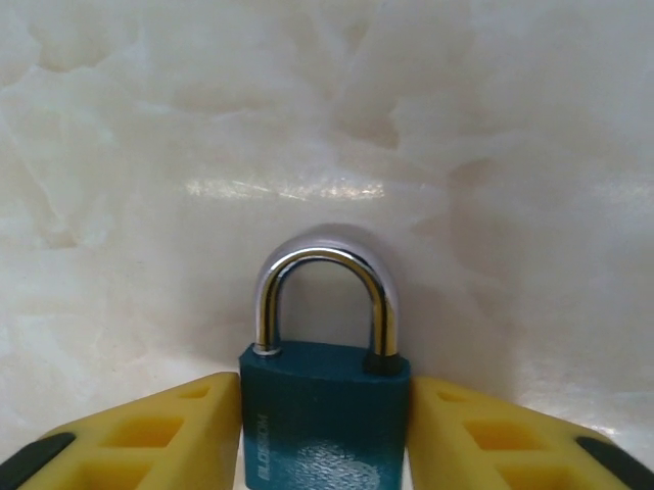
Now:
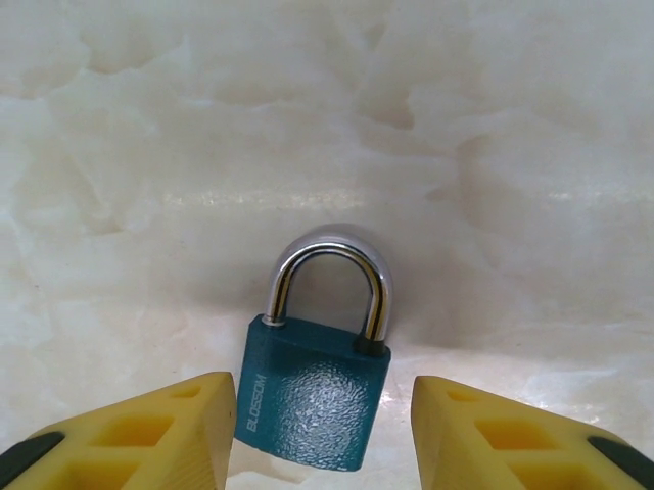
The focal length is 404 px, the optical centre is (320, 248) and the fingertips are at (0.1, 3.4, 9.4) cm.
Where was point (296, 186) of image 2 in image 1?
[265, 205]
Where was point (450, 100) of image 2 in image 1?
[442, 116]
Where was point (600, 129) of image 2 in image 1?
[626, 158]
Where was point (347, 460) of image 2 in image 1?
out of view
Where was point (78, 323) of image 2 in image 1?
[36, 339]
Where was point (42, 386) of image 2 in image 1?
[2, 402]
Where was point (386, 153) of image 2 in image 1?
[366, 176]
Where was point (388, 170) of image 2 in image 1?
[368, 196]
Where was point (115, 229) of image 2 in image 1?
[71, 243]
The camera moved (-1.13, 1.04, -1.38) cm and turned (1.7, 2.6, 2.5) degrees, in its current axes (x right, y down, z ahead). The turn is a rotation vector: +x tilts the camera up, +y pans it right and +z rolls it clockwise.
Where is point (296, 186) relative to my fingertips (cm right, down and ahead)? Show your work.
Same point in image 1: (265, 205)
Lens distortion: small
With the camera's turn undone = (265, 205) rotated by (-1.7, -2.6, -2.5) degrees = (245, 220)
Parallax in x = 245 - 296 = -51 px
Pixels from centre = 245 - 320 = -75 px
Depth = (focal length × move right - pixels from centre × move ahead) / parallax = (404 × (-1.13) - (-75) × (-1.38)) / (-51) = (-456.52 - 103.5) / (-51) = -560.02 / (-51) = 11.0 cm
Right of the camera = (x - centre x) × depth / focal length = (296 - 320) × 11.0 / 404 = -0.7 cm
Down from the camera = (y - centre y) × depth / focal length = (186 - 248) × 11.0 / 404 = -1.7 cm
Offset = (right, down, depth) - fingertips = (-0.7, -1.7, 11.0) - (0.1, 3.4, 9.4) = (-0.8, -5.1, 1.6) cm
Between the fingers? no
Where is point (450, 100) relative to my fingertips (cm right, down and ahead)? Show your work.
Same point in image 1: (442, 116)
Lens distortion: small
With the camera's turn undone = (442, 116) rotated by (-1.7, -2.6, -2.5) degrees = (416, 126)
Parallax in x = 416 - 450 = -34 px
Pixels from centre = 416 - 320 = 96 px
Depth = (focal length × move right - pixels from centre × move ahead) / parallax = (404 × (-1.13) - 96 × (-1.38)) / (-34) = (-456.52 - (-132.48)) / (-34) = -324.04 / (-34) = 9.5 cm
Right of the camera = (x - centre x) × depth / focal length = (450 - 320) × 9.5 / 404 = 3.1 cm
Down from the camera = (y - centre y) × depth / focal length = (100 - 248) × 9.5 / 404 = -3.5 cm
Offset = (right, down, depth) - fingertips = (3.1, -3.5, 9.5) - (0.1, 3.4, 9.4) = (3.0, -6.9, 0.1) cm
Between the fingers? no
